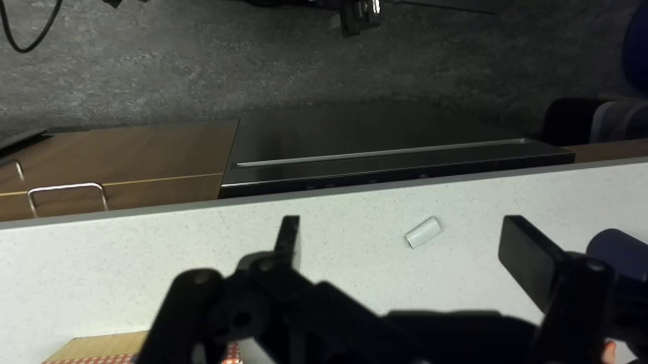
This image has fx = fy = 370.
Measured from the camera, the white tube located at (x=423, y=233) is fifty-six centimetres away.
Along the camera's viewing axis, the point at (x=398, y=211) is fifty-five centimetres out.
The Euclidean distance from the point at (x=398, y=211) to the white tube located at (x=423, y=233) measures five centimetres.
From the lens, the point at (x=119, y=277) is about fifty-two centimetres away.
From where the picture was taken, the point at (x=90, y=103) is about one hundred twenty-one centimetres away.
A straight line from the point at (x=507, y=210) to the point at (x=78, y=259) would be sixty-two centimetres long.
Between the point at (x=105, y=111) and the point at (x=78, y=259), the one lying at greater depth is the point at (x=105, y=111).
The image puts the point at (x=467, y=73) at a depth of one hundred thirty-seven centimetres.
